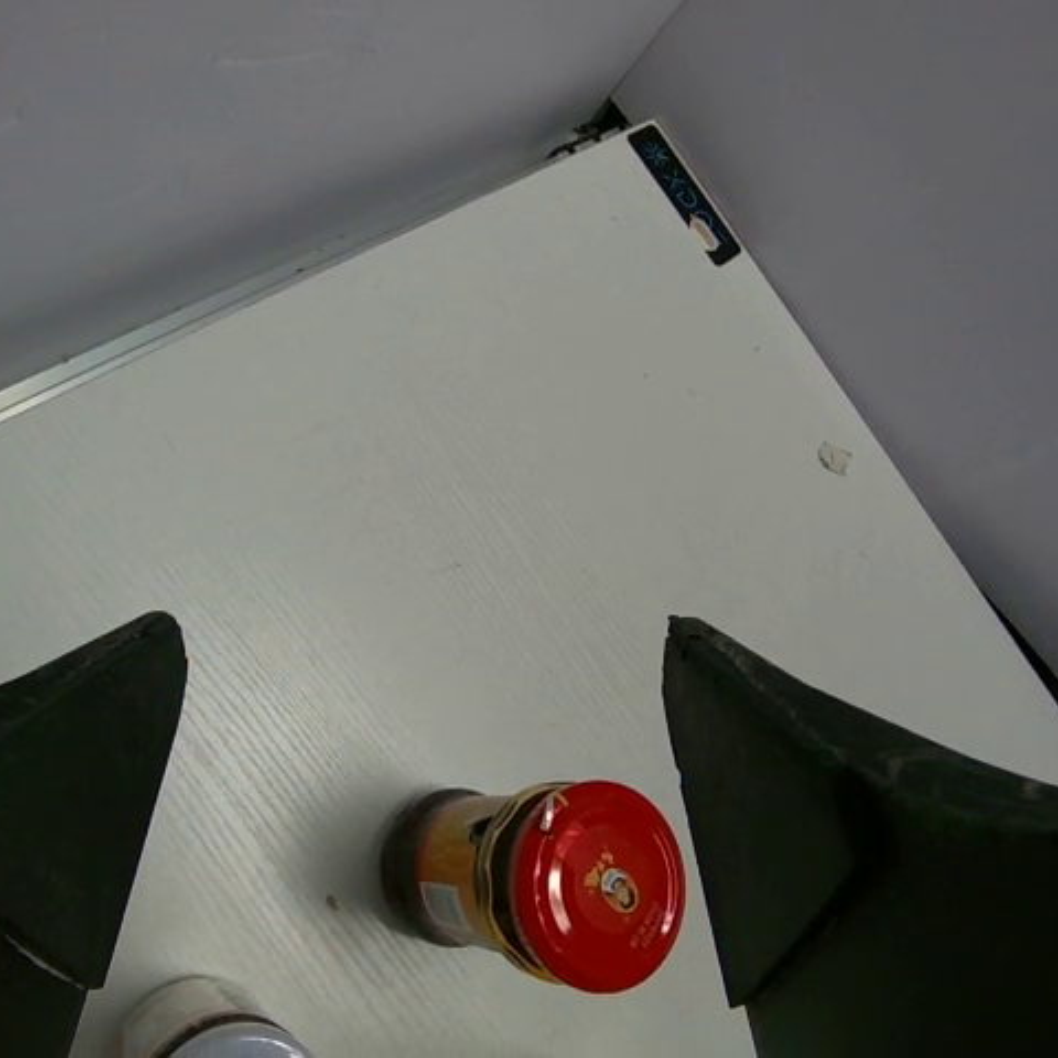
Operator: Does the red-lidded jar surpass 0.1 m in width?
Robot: No
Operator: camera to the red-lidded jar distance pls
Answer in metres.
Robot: 0.272
